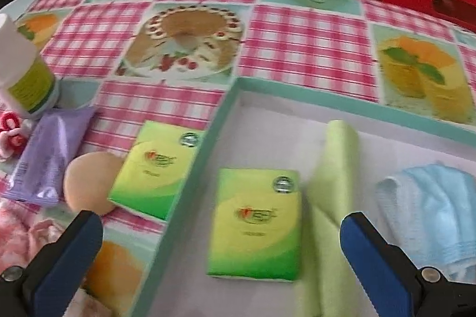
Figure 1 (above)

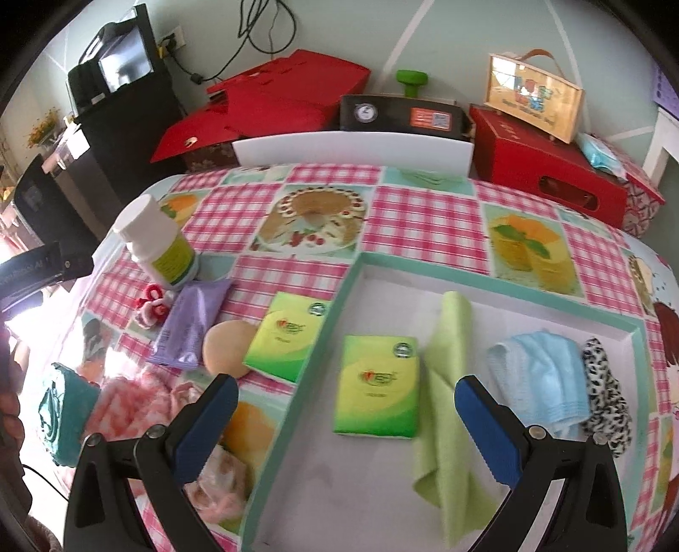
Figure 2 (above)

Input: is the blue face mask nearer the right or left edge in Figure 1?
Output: right
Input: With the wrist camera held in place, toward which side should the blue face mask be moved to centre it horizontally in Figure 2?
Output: left
